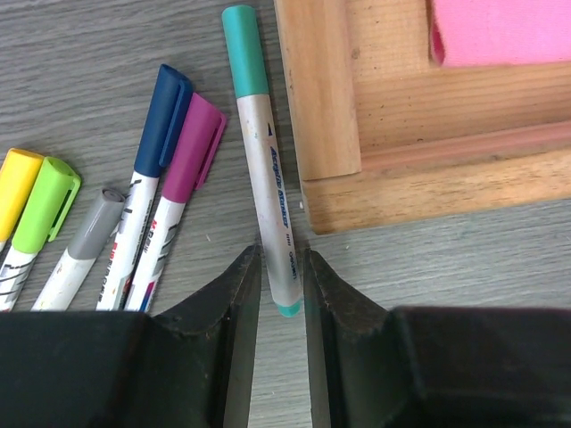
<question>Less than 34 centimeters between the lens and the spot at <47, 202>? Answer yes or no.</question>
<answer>Yes</answer>
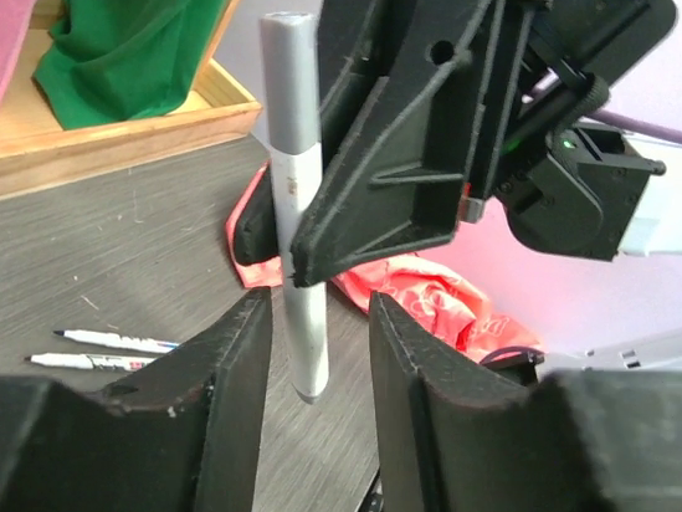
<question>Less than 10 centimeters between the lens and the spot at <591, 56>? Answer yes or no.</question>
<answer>No</answer>
